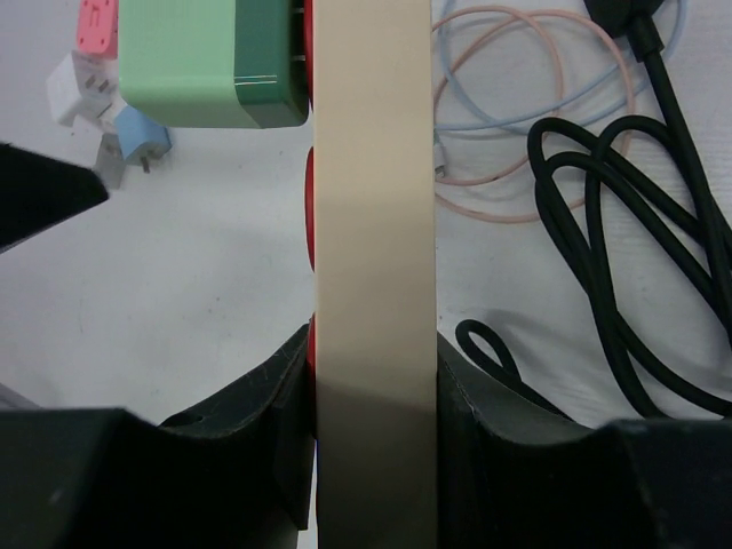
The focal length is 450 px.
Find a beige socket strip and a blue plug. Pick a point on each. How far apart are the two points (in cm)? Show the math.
Beige socket strip: at (374, 176), depth ~ 10.2 cm
Blue plug: at (143, 137), depth ~ 38.6 cm
Difference in the image plane ~ 22.4 cm
Depth difference = 38.6 - 10.2 = 28.4 cm
Distance = sqrt(difference in the image plane**2 + depth difference**2) = sqrt(22.4**2 + 28.4**2) = 36.2 cm
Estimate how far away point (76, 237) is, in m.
0.499
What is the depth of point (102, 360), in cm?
47.9
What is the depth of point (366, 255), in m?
0.102
